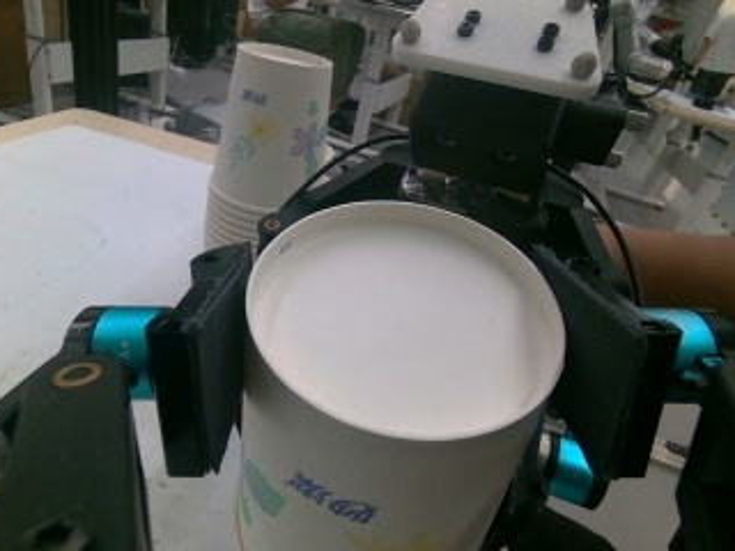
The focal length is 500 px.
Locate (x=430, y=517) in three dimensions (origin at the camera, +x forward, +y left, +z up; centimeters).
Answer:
(7.8, -1.0, -3.8)

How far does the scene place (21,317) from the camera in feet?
0.967

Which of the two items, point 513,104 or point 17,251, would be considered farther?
point 17,251

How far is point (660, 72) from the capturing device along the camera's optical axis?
2.310m

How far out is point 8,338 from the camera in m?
0.278

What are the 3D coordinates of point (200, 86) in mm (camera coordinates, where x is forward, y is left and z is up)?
(3195, 1089, 1237)

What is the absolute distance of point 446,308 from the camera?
87 mm

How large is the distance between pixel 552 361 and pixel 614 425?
13 mm

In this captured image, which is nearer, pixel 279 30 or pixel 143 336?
pixel 143 336

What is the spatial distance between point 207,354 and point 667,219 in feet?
11.397

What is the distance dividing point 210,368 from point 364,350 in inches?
0.95

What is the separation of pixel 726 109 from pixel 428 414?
10.480ft

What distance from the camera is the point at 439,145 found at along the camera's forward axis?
15.3 cm

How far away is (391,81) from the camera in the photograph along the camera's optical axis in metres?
2.822

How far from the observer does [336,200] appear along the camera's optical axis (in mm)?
170

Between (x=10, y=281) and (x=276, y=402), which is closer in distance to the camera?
(x=276, y=402)

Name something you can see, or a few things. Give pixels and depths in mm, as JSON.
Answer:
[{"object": "cup", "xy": [398, 311], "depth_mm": 86}]

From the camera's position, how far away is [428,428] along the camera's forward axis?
2.84 inches
